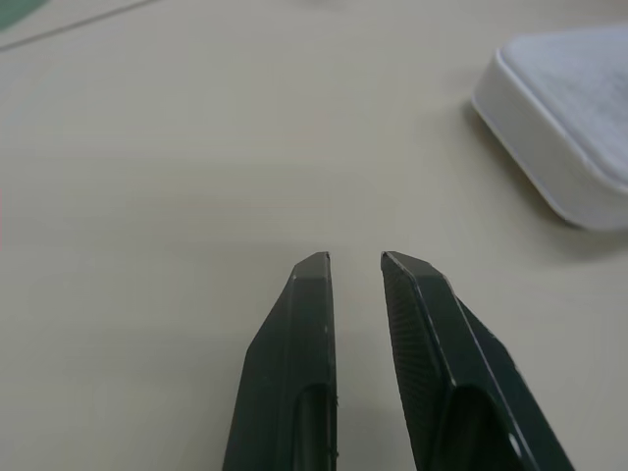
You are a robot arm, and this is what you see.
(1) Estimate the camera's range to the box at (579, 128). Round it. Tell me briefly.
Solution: It's about 13 centimeters away.
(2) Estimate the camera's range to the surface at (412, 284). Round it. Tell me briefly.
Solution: It's about 7 centimeters away.
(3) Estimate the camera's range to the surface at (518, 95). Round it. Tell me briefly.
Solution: It's about 14 centimeters away.
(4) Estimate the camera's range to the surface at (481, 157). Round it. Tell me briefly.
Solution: It's about 16 centimeters away.
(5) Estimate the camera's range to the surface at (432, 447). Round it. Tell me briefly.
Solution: It's about 6 centimeters away.
